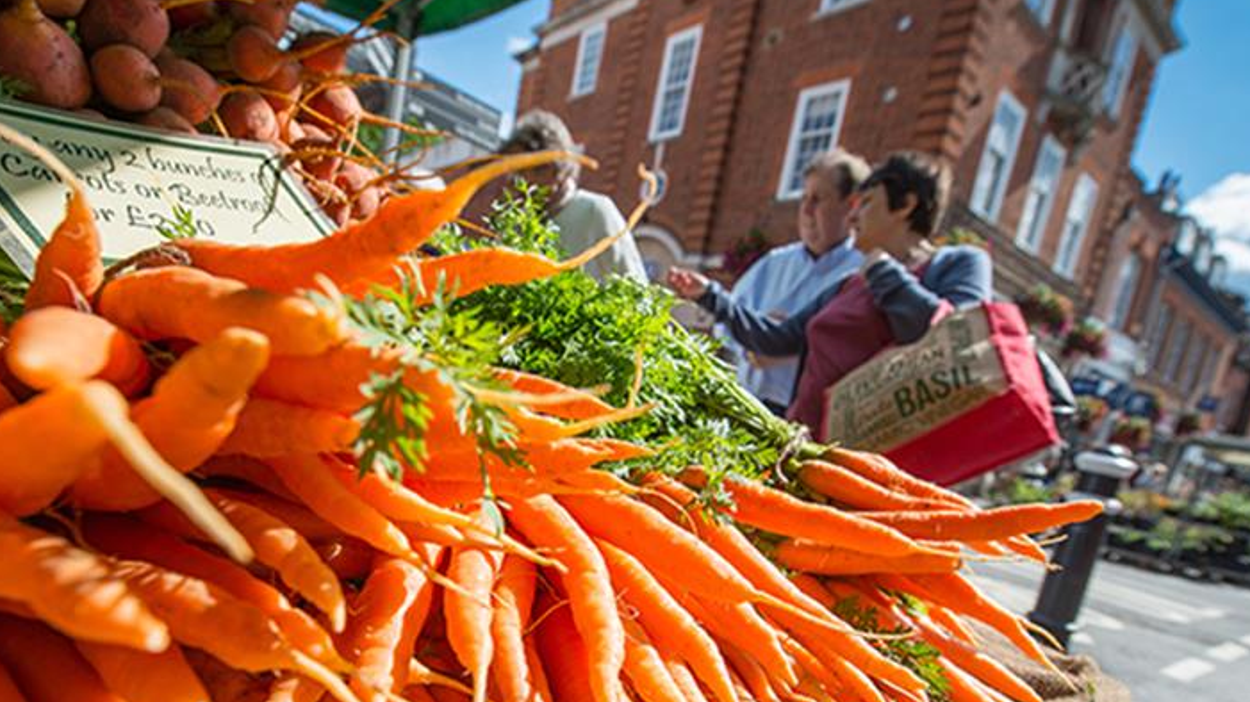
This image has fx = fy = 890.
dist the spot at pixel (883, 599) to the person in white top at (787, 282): 5.6 feet
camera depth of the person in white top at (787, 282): 9.3 feet
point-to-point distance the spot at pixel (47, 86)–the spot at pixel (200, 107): 0.7 feet
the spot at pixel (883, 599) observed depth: 4.5 feet
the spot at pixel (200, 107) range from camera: 4.4 feet
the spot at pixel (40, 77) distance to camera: 4.0 feet
